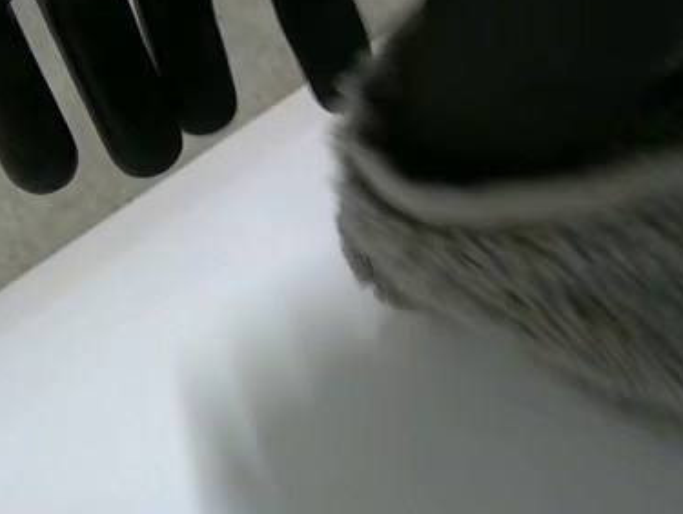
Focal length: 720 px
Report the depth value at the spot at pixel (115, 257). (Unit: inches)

Close to 19.3 inches.

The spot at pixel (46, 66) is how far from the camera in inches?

About 21.7 inches.

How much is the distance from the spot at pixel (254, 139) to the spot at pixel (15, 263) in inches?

I'd say 9.2 inches.

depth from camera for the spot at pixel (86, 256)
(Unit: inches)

The spot at pixel (86, 256) sits about 21.1 inches away.

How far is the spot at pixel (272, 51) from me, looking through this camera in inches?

The depth is 23.6 inches.

